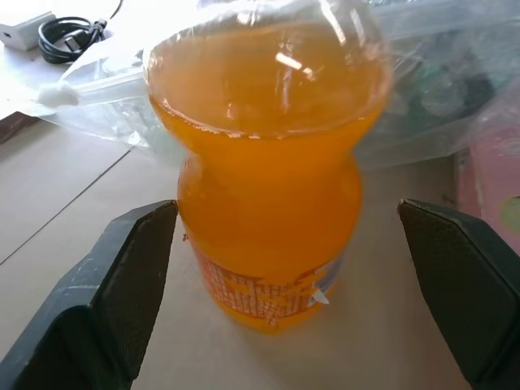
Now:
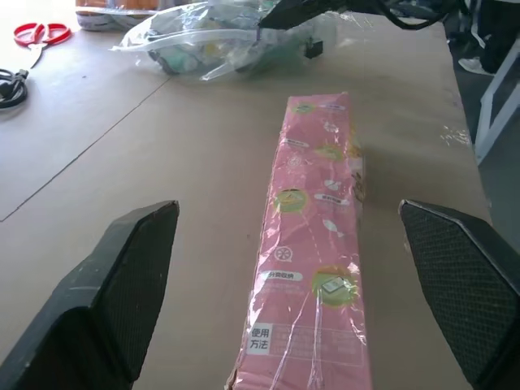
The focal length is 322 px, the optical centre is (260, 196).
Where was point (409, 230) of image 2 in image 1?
on the gripper
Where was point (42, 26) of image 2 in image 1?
out of view
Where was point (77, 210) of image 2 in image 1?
[162, 197]
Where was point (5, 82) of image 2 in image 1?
[81, 31]
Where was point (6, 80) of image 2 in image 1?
[83, 29]
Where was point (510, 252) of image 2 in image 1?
on the gripper
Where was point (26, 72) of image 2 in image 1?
[104, 21]
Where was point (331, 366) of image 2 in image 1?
out of view
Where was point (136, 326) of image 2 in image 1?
on the gripper
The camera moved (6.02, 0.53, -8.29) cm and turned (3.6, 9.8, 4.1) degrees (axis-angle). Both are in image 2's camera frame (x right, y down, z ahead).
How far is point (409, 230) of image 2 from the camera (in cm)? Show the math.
Same point in image 1: it moves with the camera, so can't triangulate
Depth ~ 9.8 cm
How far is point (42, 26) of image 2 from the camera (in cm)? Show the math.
Same point in image 1: out of view, so can't triangulate
Depth ~ 47.4 cm
